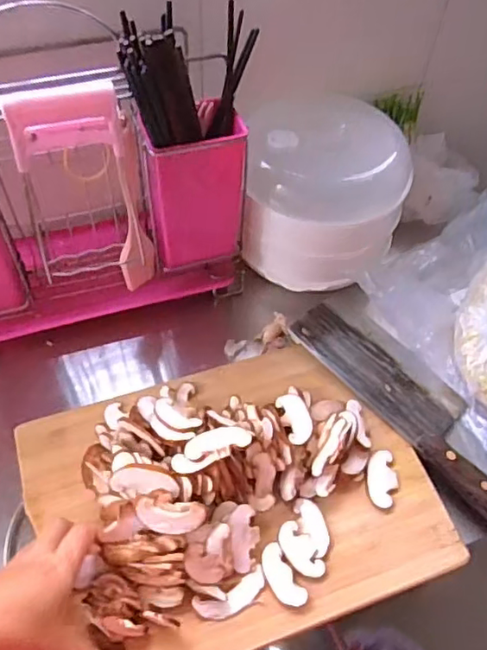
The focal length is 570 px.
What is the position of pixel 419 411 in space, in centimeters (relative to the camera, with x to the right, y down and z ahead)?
(17.6, 8.7, 57.1)

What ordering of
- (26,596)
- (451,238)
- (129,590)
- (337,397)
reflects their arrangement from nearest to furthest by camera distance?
(26,596) < (129,590) < (337,397) < (451,238)

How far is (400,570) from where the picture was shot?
48.7 centimetres

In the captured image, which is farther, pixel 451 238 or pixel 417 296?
pixel 451 238

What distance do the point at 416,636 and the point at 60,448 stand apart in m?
1.177

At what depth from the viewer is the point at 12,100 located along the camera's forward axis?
0.409 meters

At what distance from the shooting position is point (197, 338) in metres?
0.698

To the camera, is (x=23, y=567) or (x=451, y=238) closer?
(x=23, y=567)

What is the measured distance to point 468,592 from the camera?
1.332 metres

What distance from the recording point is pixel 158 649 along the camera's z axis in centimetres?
44.8

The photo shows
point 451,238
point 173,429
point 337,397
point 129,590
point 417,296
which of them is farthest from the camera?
point 451,238

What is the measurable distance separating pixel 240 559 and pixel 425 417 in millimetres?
232

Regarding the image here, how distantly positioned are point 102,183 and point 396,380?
34.9 cm

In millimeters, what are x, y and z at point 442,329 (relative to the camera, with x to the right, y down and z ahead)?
(219, 5, 630)

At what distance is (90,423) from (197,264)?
0.217 meters

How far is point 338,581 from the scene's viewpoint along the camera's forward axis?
0.478 metres

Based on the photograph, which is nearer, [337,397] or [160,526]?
[160,526]

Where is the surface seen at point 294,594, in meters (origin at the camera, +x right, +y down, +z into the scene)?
(0.041, 0.221, 0.464)

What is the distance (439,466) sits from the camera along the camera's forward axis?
0.540m

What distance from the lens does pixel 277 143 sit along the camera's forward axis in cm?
59.8

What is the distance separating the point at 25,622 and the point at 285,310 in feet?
1.399

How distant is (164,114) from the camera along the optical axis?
0.469 m
